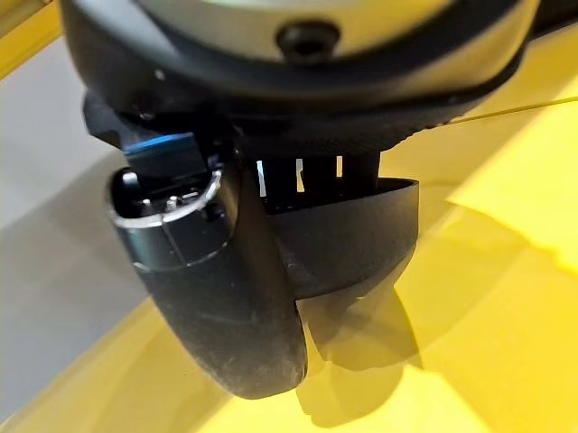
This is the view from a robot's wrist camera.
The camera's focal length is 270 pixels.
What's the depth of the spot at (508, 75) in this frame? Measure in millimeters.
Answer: 55
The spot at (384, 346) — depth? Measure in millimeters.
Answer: 98
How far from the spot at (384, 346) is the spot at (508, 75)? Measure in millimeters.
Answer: 86
